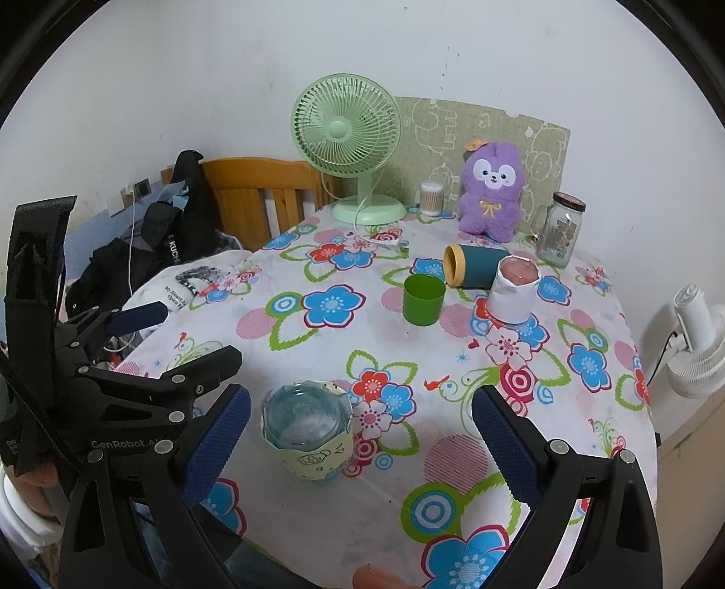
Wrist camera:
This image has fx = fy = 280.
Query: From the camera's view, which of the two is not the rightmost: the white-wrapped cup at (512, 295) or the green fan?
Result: the green fan
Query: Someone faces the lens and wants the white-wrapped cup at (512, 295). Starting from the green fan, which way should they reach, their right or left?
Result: left
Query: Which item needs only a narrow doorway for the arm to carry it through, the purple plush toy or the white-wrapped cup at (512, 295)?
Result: the white-wrapped cup
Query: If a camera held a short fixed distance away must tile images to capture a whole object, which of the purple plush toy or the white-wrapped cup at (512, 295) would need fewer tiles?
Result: the white-wrapped cup
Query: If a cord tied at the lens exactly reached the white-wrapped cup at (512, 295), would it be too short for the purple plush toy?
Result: yes
